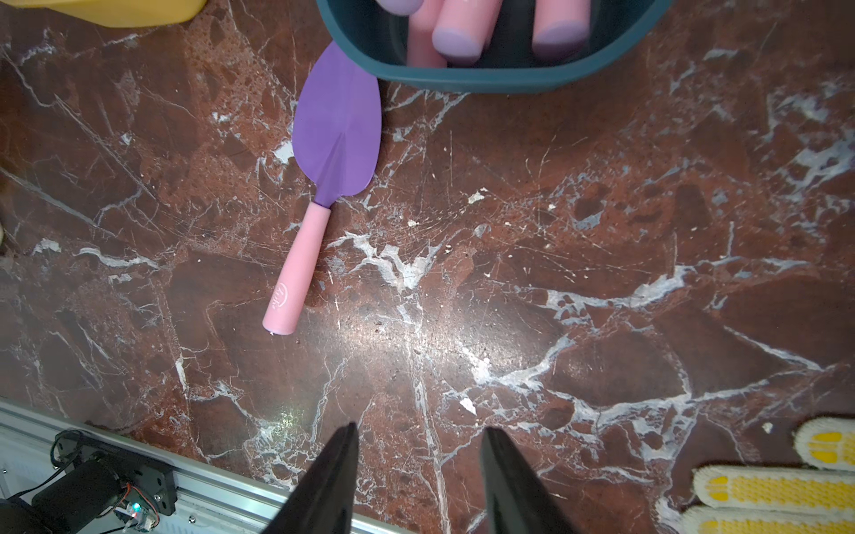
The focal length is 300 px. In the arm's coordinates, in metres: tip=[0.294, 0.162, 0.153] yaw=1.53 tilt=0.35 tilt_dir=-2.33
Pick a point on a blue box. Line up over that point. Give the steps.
Blue box: at (462, 76)
Spot straight below the gripper: (470, 293)
Error right in the image ~ -0.002 m
Error up in the image ~ 0.120 m
Image right, in the arm's axes = (cos(yaw), sin(yaw)) = (cos(1.53), sin(1.53)) = (0.041, 0.999)
Image up, in the arm's axes = (-sin(yaw), cos(yaw)) = (-0.999, 0.041)
Move = error right * image right + error up * image up = -0.002 * (0.041, 0.999) + 0.120 * (-0.999, 0.041) = (-0.120, 0.003) m
Target = tip + move = (0.294, 0.162) + (-0.120, 0.003) = (0.174, 0.165) m
Distance to move = sqrt((-0.120)**2 + 0.003**2) = 0.120 m
Lined up before moving (within 0.02 m)? 0.120 >= 0.02, so no
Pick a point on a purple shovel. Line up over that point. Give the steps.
Purple shovel: at (319, 217)
Spot straight below the gripper: (470, 293)
Error right in the image ~ -0.116 m
Error up in the image ~ 0.052 m
Image right, in the arm's axes = (cos(yaw), sin(yaw)) = (cos(1.53), sin(1.53)) = (0.041, 0.999)
Image up, in the arm's axes = (-sin(yaw), cos(yaw)) = (-0.999, 0.041)
Move = error right * image right + error up * image up = -0.116 * (0.041, 0.999) + 0.052 * (-0.999, 0.041) = (-0.057, -0.114) m
Target = tip + move = (0.294, 0.162) + (-0.057, -0.114) = (0.237, 0.048) m
Distance to move = sqrt((-0.057)**2 + (-0.114)**2) = 0.127 m
Lined up before moving (within 0.02 m)? 0.127 >= 0.02, so no
